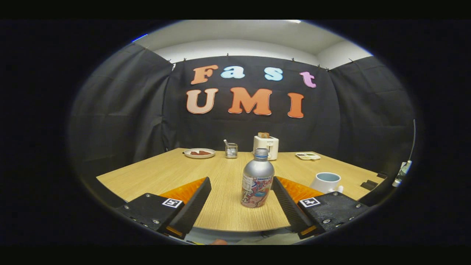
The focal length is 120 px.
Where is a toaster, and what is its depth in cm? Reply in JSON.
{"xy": [262, 142], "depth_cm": 62.1}
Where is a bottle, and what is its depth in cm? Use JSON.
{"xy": [259, 169], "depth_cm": 20.7}
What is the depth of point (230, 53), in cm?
89.1
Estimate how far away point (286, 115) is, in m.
0.824
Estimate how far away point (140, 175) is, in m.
0.317
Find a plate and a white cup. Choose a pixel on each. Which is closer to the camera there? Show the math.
Plate: pixel (197, 150), depth ≈ 77.5 cm
White cup: pixel (326, 181), depth ≈ 17.8 cm
Compare the depths: 17.8 < 77.5
Closer: white cup
